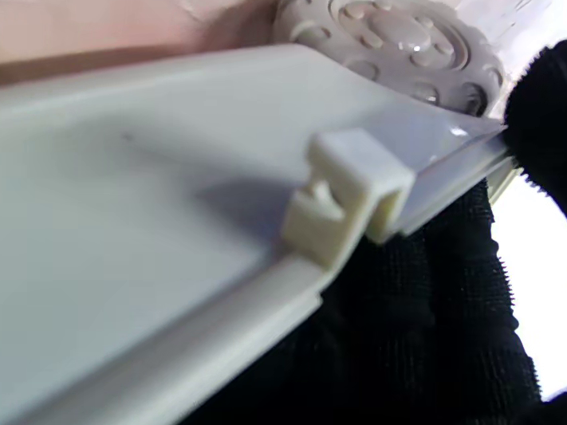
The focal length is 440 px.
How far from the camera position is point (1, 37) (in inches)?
3.29

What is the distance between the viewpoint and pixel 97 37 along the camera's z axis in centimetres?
9.6

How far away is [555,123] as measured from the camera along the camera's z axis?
0.067m

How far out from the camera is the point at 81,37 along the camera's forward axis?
0.309ft

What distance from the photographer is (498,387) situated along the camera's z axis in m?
0.082

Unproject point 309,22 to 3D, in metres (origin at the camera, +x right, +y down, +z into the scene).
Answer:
(0.007, -0.046, 0.105)

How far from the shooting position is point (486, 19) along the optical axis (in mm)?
217

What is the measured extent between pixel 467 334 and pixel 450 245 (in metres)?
0.021

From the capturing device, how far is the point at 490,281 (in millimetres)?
94

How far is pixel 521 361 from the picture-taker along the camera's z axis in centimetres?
8.5

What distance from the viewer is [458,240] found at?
0.324 feet

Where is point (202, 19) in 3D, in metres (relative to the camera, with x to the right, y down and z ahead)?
(-0.019, -0.046, 0.108)

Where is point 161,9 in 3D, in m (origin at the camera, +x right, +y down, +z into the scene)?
(-0.026, -0.044, 0.100)
